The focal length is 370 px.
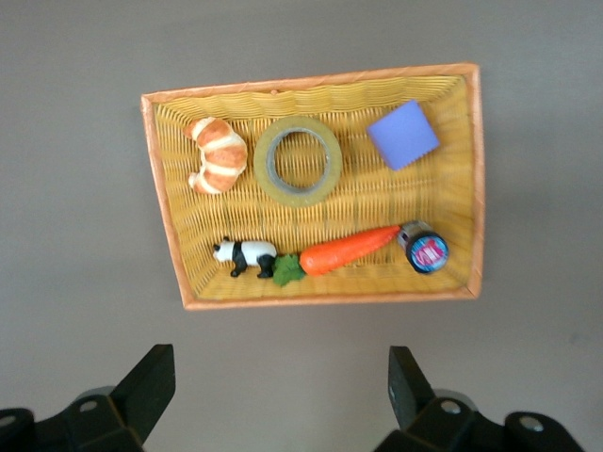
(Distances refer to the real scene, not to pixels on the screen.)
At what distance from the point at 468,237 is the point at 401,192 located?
4.09 inches

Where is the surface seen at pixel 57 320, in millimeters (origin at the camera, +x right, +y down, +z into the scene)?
(-403, 148, 592)

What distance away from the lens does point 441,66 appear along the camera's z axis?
15.86 inches

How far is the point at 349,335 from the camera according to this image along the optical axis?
1.853ft

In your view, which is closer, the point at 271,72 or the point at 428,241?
the point at 428,241

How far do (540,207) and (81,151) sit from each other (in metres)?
0.651

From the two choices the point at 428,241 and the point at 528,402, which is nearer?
the point at 428,241

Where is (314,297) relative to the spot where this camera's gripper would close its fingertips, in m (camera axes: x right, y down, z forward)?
(0.023, 0.027, 0.321)

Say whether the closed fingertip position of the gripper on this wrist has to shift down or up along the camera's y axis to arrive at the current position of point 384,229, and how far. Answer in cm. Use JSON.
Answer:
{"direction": "up", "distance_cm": 6.3}

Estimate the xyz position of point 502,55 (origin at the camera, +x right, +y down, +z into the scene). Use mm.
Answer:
(249, -220, 455)

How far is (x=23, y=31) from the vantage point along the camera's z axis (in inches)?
19.14

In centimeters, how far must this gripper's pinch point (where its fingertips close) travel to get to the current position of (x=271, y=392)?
48.2

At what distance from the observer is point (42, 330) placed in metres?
0.599

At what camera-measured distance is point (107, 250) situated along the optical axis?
0.556 meters

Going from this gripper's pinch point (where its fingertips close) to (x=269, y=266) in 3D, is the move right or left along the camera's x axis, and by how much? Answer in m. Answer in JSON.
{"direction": "left", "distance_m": 0.038}

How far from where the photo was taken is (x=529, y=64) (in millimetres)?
456

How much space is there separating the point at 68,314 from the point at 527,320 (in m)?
0.717

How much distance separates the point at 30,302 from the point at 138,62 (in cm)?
42.0

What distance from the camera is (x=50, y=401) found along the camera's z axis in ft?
2.075

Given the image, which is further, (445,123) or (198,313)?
(198,313)

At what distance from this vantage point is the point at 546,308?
0.533m

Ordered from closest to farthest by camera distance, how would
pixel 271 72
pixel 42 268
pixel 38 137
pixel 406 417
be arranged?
pixel 406 417, pixel 271 72, pixel 38 137, pixel 42 268

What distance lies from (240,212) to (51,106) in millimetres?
303

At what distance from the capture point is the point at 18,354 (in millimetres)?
612

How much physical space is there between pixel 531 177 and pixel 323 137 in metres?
0.291

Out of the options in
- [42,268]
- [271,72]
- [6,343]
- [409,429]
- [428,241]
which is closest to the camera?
[409,429]

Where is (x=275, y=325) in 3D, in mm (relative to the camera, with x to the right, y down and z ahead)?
(-45, 149, 569)
